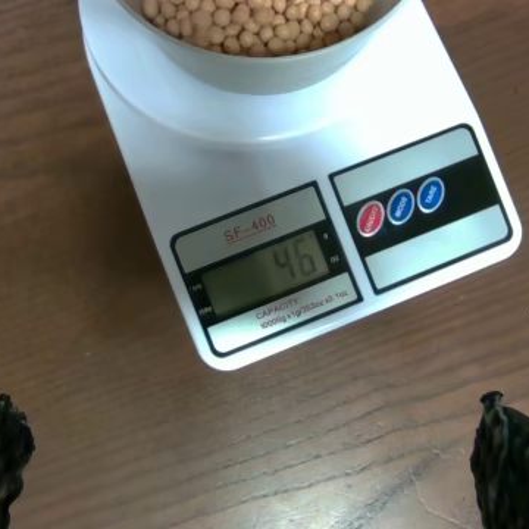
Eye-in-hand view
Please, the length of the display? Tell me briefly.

0.05 meters.

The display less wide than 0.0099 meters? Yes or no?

No

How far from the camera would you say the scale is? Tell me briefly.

That's 0.21 meters.

